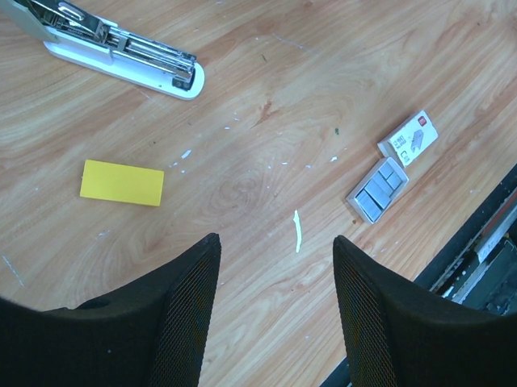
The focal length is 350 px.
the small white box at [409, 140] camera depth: 32cm.
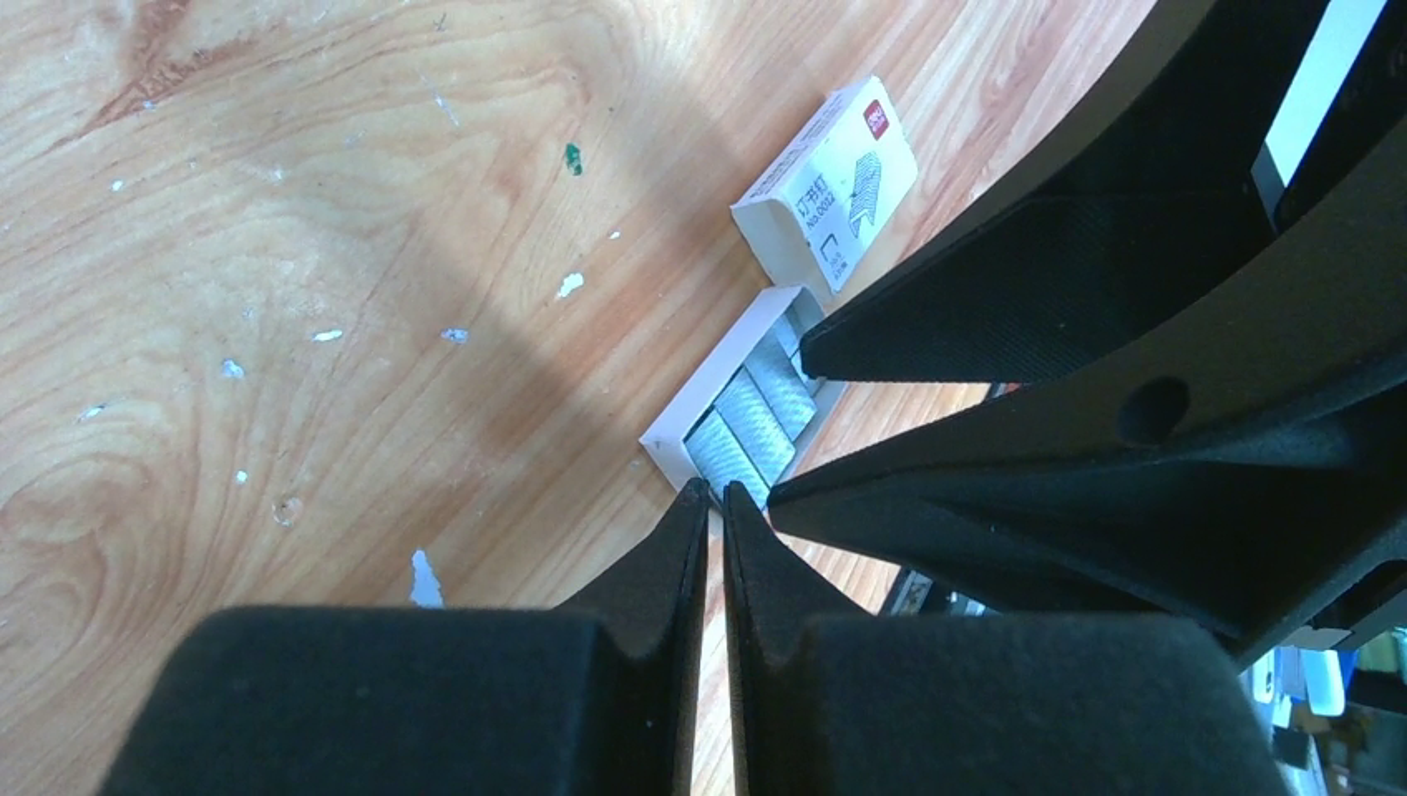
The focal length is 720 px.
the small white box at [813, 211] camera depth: 17cm.
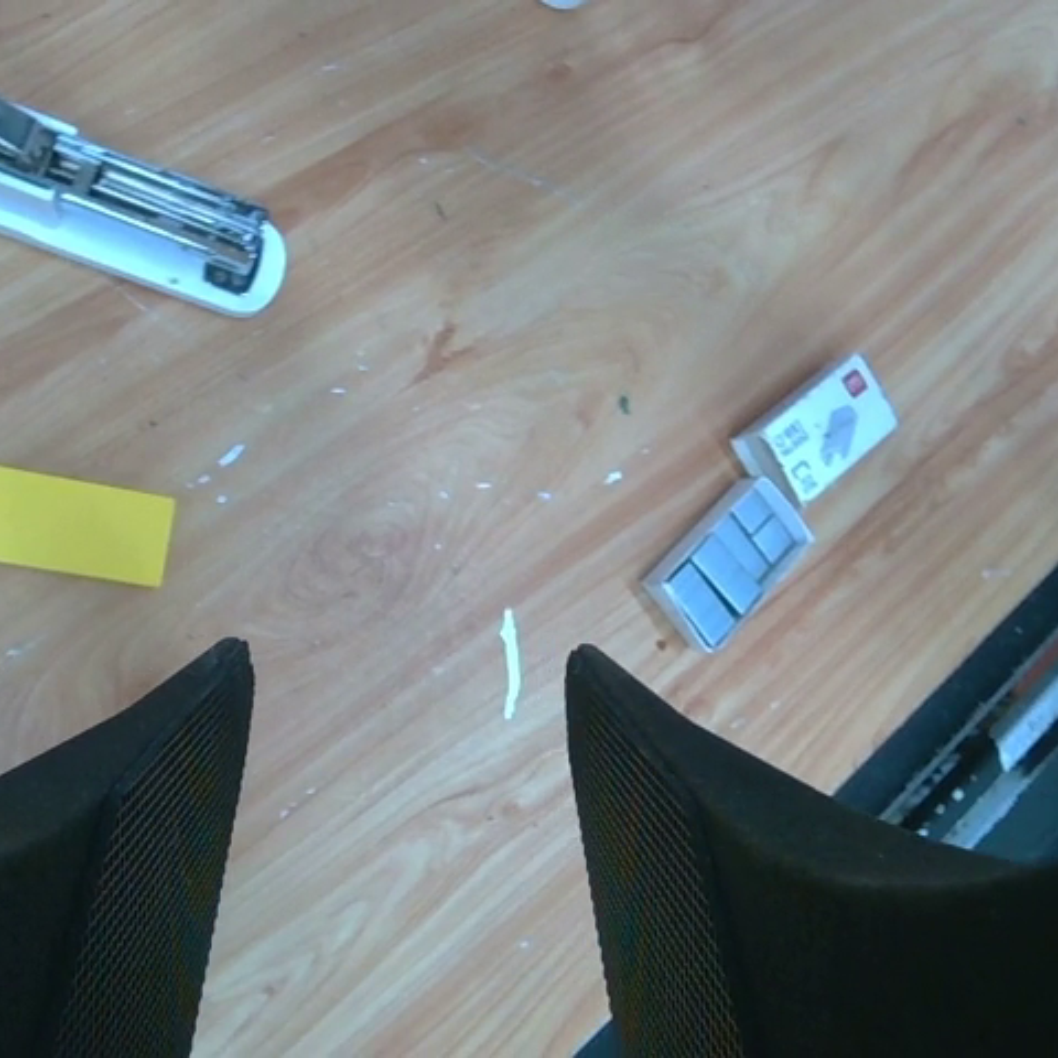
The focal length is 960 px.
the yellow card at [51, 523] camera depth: 25cm.
